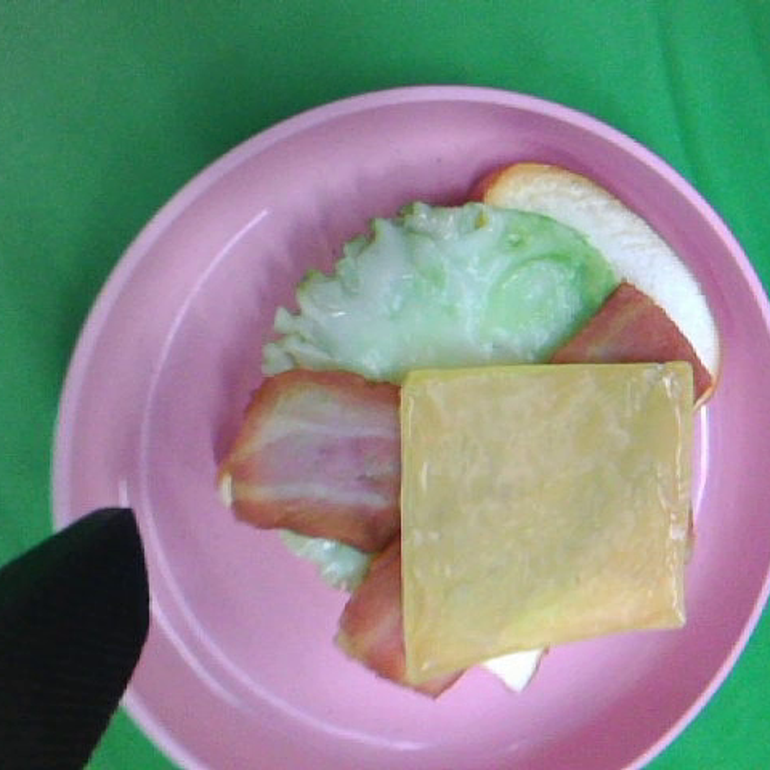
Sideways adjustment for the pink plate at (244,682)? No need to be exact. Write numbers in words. Left by sixty millimetres.
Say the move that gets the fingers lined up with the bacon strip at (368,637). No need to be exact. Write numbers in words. Left by twenty-four millimetres, down by seventy-one millimetres.
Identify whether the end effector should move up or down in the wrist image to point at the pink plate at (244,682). Down.
